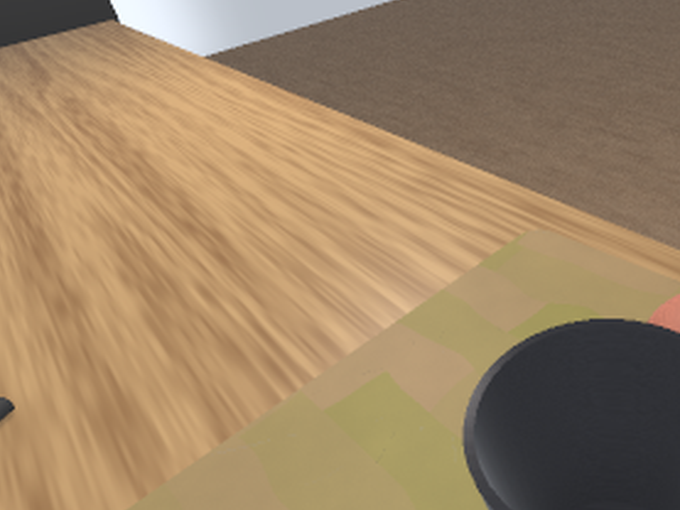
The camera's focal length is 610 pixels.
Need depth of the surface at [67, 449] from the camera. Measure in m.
Roughly 0.334 metres from the viewpoint.
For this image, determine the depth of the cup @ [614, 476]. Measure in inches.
Estimated at 7.9 inches.
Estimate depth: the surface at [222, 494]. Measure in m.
I'd estimate 0.278 metres.
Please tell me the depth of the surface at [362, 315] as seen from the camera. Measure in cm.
The depth is 35.1 centimetres.
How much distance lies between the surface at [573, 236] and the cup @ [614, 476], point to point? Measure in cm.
Roughly 18.2 centimetres in a straight line.
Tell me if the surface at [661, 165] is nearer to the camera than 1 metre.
Nope
